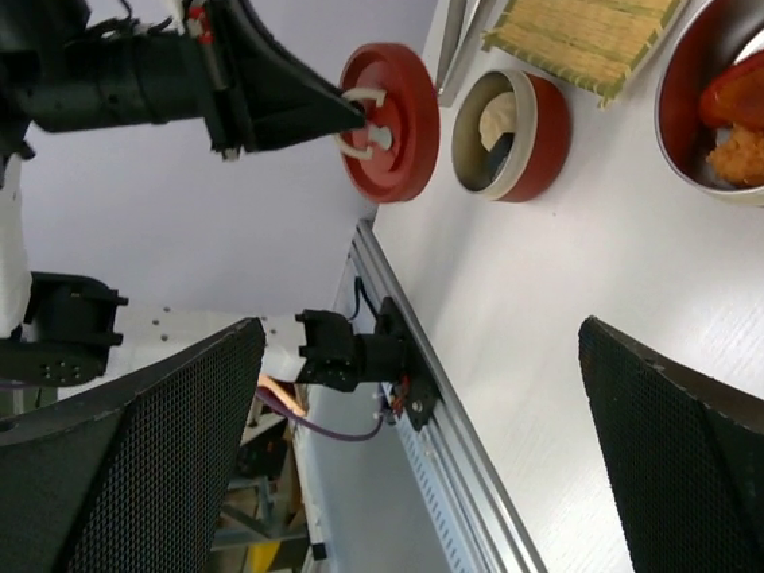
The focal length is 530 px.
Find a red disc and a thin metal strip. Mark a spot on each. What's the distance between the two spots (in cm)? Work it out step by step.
Red disc: pixel (396, 174), depth ~ 37.8 cm
Thin metal strip: pixel (499, 531), depth ~ 48.5 cm
Offset across the image ~ 32.6 cm
Depth offset = 48.5 - 37.8 = 10.7 cm
Straight-line distance = sqrt(offset across the image**2 + depth offset**2) = sqrt(32.6**2 + 10.7**2) = 34.3 cm
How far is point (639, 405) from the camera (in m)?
0.106
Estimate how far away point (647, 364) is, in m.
0.105
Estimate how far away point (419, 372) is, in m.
0.648
